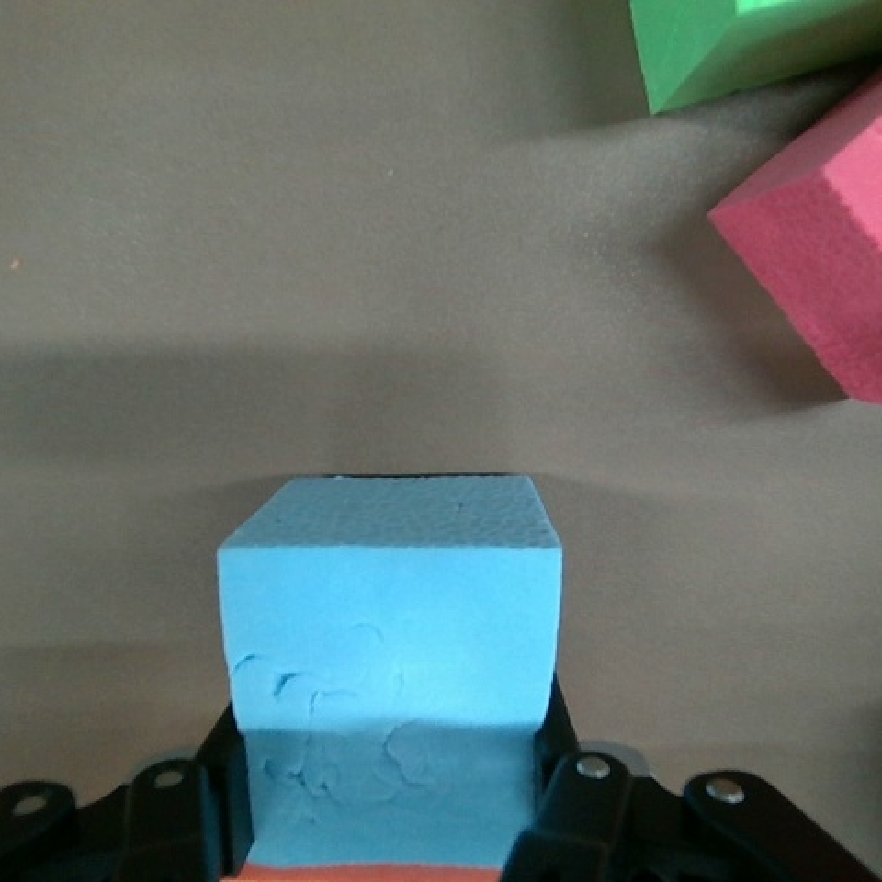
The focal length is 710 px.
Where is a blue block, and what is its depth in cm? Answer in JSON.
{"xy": [392, 605], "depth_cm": 12.1}
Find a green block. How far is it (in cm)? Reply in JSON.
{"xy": [702, 46], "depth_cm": 12.6}
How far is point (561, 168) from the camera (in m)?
0.172
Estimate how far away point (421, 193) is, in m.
0.175
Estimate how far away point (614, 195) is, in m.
0.172
